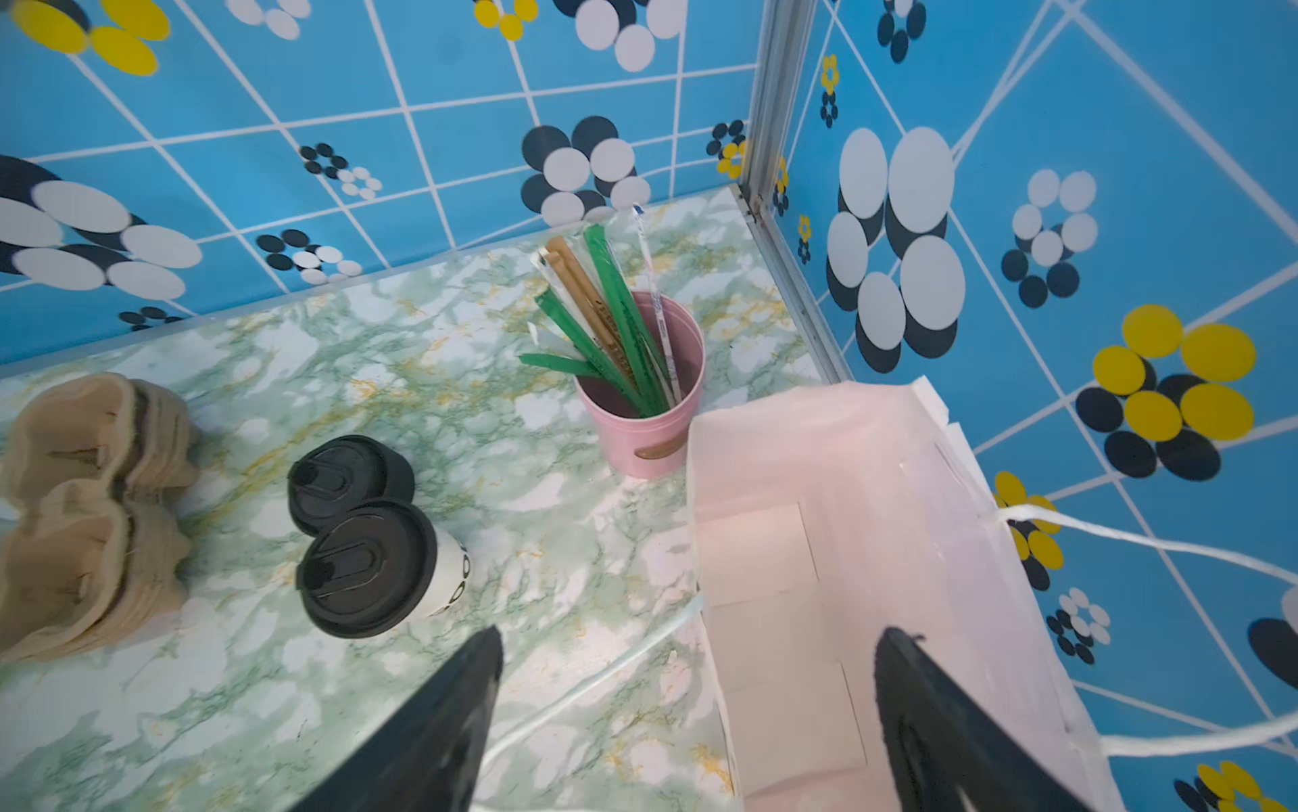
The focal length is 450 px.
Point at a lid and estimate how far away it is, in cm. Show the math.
Location: (367, 565)
Endpoints: (332, 524), (407, 614)
Span in pixels = √((407 − 332)² + (614 − 524)²) = 117 px
Actual span ≈ 8.0 cm
Depth = focal length × actual span / span in pixels = 450 × 8.0 / 117 = 30.8 cm
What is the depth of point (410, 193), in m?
0.511
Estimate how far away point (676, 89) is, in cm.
51.2
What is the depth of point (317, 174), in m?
0.465
